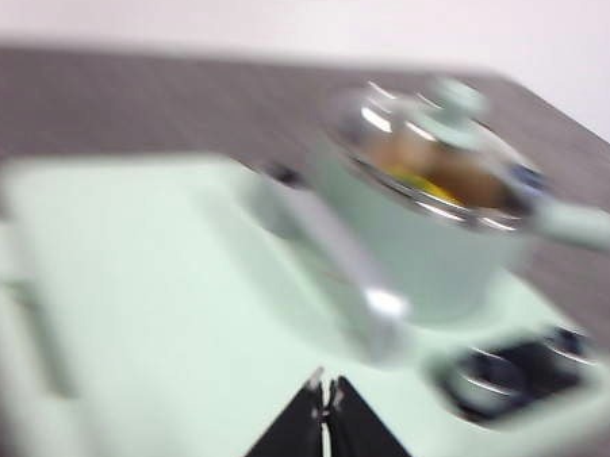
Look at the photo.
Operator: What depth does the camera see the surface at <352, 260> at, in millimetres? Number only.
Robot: 313
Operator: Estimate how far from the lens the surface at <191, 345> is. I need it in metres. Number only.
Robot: 0.291
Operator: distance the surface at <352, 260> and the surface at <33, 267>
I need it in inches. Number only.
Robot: 6.3
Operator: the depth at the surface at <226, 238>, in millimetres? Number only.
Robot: 363
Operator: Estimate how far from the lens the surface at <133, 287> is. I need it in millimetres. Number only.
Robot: 312
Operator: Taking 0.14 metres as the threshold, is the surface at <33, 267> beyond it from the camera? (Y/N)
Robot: Y
